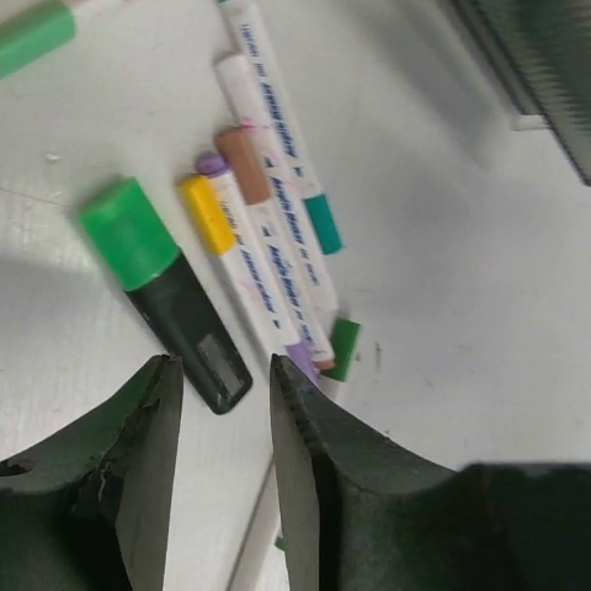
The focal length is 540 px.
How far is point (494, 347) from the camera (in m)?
0.364
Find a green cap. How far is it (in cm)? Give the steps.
Pixel: (120, 218)
Edge pixels: (103, 193), (156, 276)
Apparent span = sqrt((156 - 103)^2 + (276 - 193)^2) = 98 px
Real span ≈ 3.4 cm
Depth = focal length * real span / apparent span = 540 * 3.4 / 98 = 18.7 cm
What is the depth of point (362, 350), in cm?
28.9
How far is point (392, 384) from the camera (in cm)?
30.9
